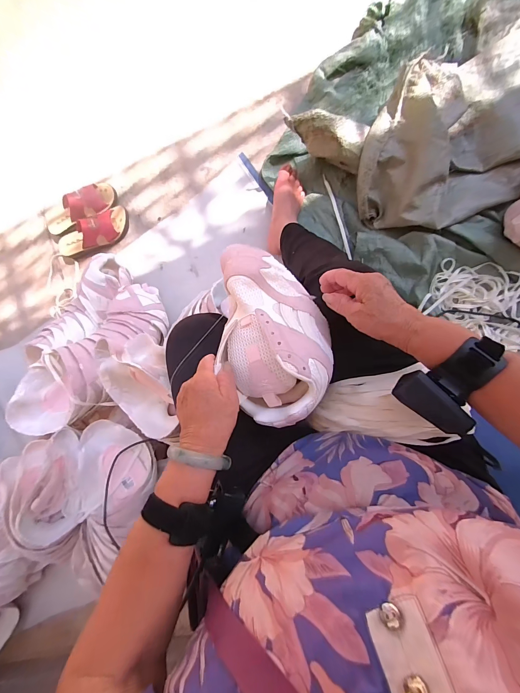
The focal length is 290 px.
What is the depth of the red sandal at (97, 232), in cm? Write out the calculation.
Endpoints: (58, 247), (128, 220)
Actual span ≈ 21.3 cm
Span in pixels = √((128 - 58)² + (247 - 220)²) = 75 px
Distance from the camera = focal length · actual span / span in pixels = 290 · 21.3 / 75 = 82.4 cm
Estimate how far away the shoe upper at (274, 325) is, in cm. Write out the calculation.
Endpoints: (270, 254), (263, 424)
Actual span ≈ 21.3 cm
Span in pixels = √((270 - 263)² + (424 - 254)²) = 170 px
Distance from the camera = focal length · actual span / span in pixels = 290 · 21.3 / 170 = 36.3 cm
